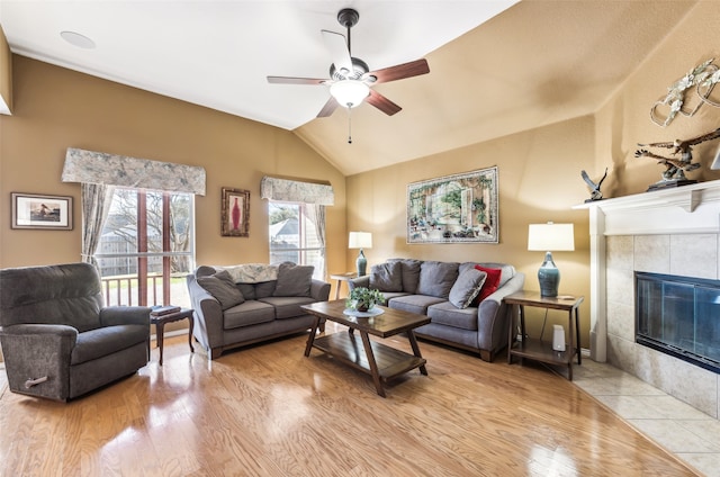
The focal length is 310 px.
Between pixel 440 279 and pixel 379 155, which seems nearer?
pixel 440 279

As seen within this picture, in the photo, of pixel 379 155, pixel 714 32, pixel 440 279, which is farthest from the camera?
pixel 379 155

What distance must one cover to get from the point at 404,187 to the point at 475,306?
7.76ft

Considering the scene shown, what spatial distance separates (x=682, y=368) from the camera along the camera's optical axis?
231 centimetres

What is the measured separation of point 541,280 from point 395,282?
1.86 metres

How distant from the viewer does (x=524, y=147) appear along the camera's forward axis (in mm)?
3719

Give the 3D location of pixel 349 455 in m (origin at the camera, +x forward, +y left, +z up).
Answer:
(1.80, 0.06, -1.26)

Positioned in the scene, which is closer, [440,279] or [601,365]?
[601,365]

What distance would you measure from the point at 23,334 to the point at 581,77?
5.17 meters

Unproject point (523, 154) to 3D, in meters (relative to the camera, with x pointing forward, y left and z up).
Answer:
(3.73, -1.97, 1.01)

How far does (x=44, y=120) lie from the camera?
10.8 feet

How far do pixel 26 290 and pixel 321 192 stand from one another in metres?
3.87

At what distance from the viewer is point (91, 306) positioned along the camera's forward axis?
9.59ft

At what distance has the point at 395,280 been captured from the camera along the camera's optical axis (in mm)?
4418

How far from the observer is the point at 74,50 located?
3.06m

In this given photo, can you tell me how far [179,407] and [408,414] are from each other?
66.4 inches

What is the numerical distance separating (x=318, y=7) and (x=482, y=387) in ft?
10.9

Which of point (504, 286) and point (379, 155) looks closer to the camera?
point (504, 286)

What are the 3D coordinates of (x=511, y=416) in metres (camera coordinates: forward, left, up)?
(2.16, -1.05, -1.24)

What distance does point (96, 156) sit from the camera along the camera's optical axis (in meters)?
3.50

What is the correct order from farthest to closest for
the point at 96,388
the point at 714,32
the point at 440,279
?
the point at 440,279, the point at 96,388, the point at 714,32

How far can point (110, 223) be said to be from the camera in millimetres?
3750

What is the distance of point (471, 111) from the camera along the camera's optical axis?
3.74 m
